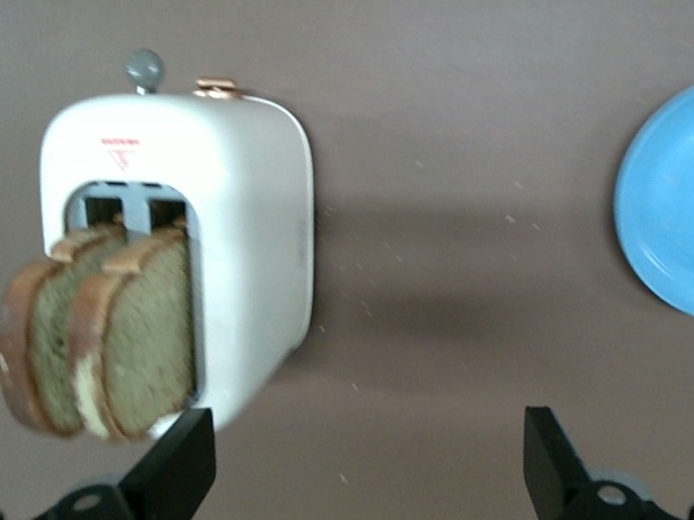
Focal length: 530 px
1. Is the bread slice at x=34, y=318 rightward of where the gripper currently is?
No.
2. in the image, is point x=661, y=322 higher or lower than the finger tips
Higher.
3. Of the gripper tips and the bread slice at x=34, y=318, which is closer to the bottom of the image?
The gripper tips.
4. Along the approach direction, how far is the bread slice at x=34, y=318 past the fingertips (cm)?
9.2
